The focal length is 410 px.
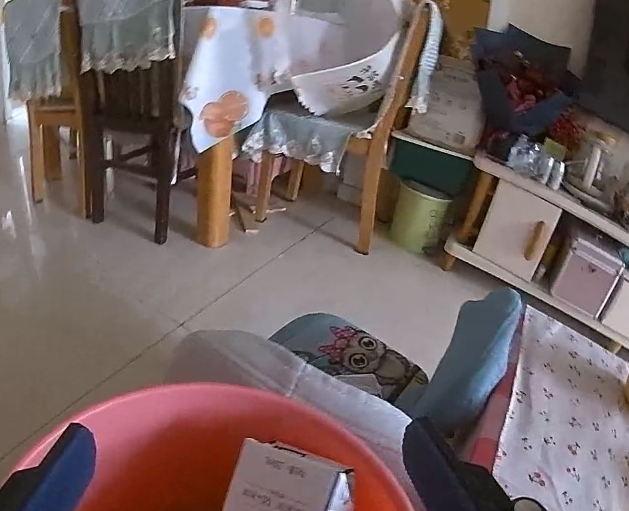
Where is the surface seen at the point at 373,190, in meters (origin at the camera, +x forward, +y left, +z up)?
(1.369, -0.203, 0.222)

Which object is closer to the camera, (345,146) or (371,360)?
(371,360)

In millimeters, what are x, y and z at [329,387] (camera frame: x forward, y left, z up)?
(275, -12, -91)

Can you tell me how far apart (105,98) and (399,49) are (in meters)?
0.934

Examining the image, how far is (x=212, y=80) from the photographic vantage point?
1019 millimetres

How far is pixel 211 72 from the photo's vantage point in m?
1.007

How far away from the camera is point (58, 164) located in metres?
1.665

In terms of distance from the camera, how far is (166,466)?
20.8 cm

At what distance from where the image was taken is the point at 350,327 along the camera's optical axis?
2.198ft

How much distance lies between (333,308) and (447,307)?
1.320 ft

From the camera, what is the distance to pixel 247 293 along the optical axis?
115.4cm

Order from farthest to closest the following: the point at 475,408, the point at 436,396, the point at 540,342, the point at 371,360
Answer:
1. the point at 371,360
2. the point at 540,342
3. the point at 436,396
4. the point at 475,408

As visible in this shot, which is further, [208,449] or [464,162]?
[464,162]

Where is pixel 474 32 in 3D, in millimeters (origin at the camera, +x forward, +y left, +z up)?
(1228, -595, 808)

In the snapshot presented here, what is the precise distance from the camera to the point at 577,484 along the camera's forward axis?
0.248 meters

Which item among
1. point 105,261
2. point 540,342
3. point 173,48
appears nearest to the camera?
point 540,342

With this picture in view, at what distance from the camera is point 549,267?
130.2 centimetres

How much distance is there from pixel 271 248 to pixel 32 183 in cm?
111.9

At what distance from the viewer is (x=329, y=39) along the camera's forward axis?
117.9cm

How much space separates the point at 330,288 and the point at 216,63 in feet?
2.419

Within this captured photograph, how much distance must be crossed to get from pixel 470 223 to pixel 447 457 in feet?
4.643

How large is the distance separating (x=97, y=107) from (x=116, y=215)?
1.464 feet
